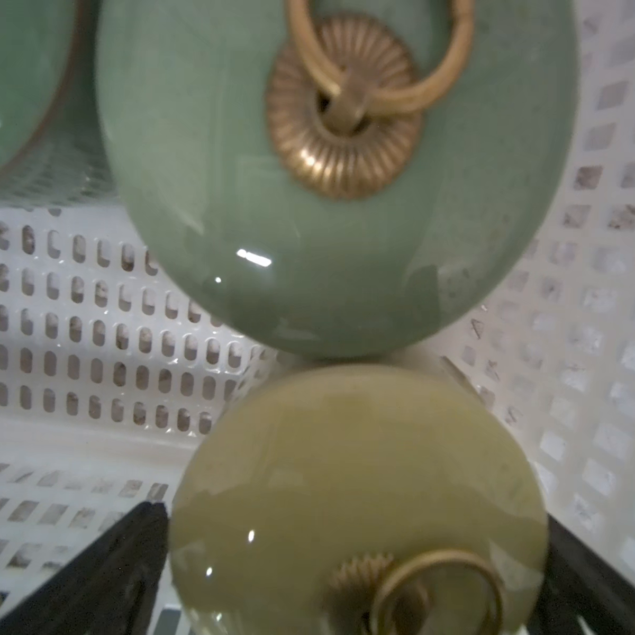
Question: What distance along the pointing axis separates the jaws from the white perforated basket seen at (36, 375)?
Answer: About 6.1 cm.

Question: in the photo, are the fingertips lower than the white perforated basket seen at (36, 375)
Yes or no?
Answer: Yes.

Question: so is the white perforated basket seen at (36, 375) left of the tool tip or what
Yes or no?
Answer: Yes.

